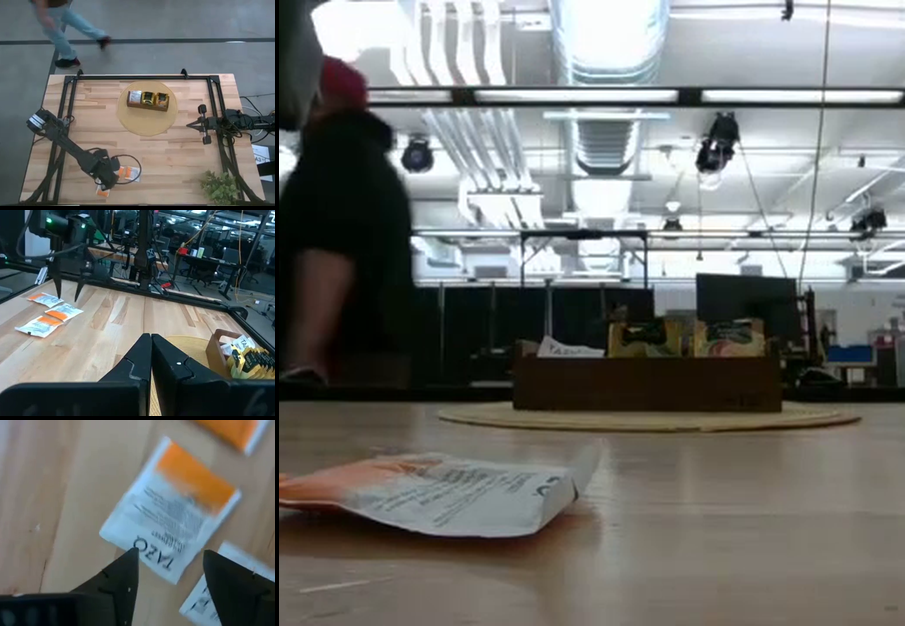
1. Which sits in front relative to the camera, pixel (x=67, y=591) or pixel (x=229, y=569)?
Pixel (x=229, y=569).
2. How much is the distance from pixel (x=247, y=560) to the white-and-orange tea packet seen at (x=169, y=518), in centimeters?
7.1 cm.
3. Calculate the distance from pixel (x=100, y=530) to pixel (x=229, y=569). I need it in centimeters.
9.4 cm.
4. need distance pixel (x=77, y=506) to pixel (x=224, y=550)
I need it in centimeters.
11.5 cm.
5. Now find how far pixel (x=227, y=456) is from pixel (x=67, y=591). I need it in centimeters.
15.6 cm.
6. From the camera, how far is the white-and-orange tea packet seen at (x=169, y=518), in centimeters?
13.3 cm.
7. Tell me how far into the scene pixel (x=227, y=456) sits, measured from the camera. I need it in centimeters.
12.5 cm.
